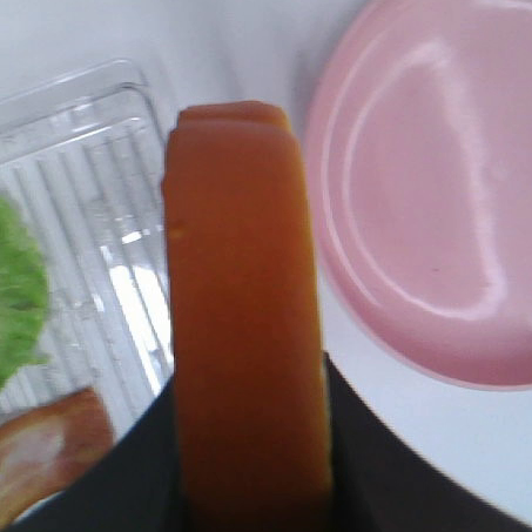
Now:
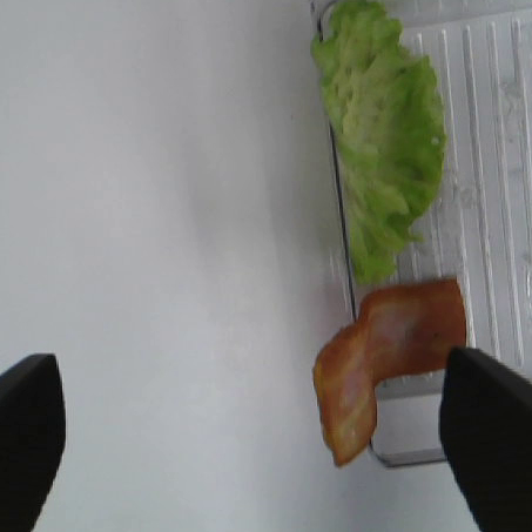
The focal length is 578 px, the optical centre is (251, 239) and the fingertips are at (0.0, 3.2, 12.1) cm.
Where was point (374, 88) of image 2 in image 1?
out of view
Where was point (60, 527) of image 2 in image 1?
out of view
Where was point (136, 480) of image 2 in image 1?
out of view
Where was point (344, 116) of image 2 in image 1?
out of view
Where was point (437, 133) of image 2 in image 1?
[34, 260]
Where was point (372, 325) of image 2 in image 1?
[0, 461]
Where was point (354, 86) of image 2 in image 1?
out of view
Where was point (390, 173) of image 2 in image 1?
out of view
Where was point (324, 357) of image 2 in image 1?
out of view
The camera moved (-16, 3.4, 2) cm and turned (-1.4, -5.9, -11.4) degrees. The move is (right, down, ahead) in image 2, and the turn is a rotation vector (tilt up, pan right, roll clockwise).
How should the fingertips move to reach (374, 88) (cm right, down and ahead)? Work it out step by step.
Same point in image 1: out of view, so can't triangulate
Depth by eye ≈ 24.9 cm
Right of the camera = (x - centre x) · depth / focal length = (374 - 251) · 24.9 / 578 = 5.3 cm
Down from the camera = (y - centre y) · depth / focal length = (88 - 239) · 24.9 / 578 = -6.5 cm
Offset = (right, down, depth) - fingertips = (5.3, -6.5, 24.9) - (0.0, 3.2, 12.1) = (5.3, -9.7, 12.8) cm
Between the fingers? no
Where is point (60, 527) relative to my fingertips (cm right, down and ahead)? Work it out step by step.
Same point in image 1: out of view, so can't triangulate
Depth by eye ≈ 30.5 cm
Right of the camera ≈ -10.0 cm
Down from the camera ≈ 15.0 cm
Offset = (right, down, depth) - fingertips = (-10.0, 15.0, 30.5) - (0.0, 3.2, 12.1) = (-10.0, 11.8, 18.4) cm
Between the fingers? no
